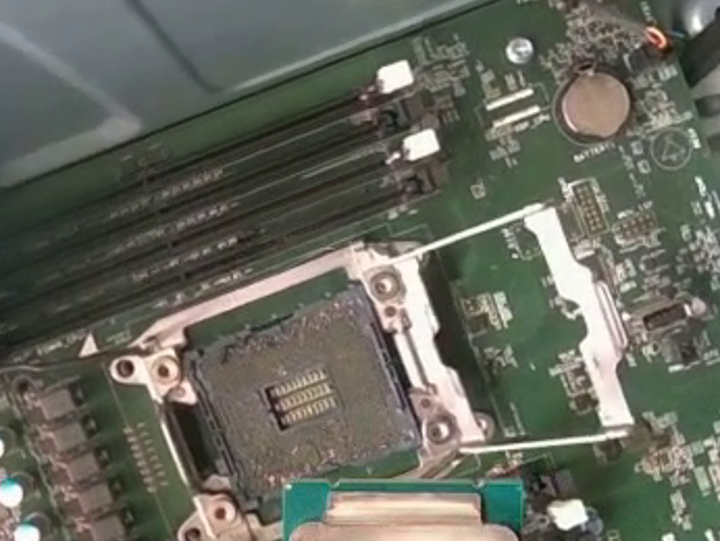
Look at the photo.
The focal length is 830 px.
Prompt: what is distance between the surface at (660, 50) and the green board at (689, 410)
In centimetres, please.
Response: 10.9 centimetres

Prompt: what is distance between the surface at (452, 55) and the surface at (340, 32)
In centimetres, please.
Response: 4.0 centimetres

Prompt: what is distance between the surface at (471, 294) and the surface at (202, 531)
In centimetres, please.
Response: 11.1 centimetres

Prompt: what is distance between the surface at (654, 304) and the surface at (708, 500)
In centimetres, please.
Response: 6.4 centimetres

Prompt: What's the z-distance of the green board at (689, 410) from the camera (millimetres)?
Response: 254 millimetres

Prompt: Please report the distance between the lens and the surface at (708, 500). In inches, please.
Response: 10.0 inches

